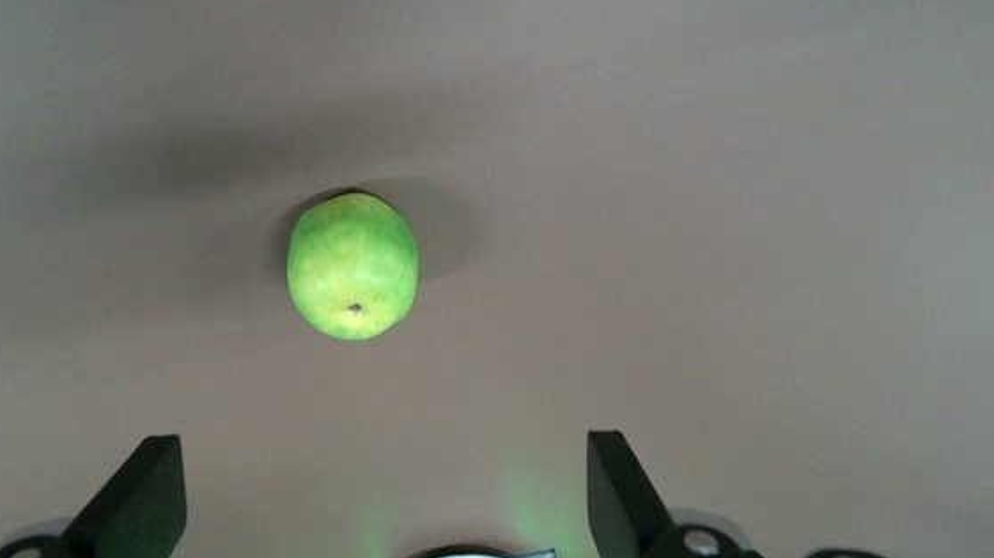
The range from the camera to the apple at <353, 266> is 38 centimeters.
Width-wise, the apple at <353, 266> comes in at 8 centimeters.
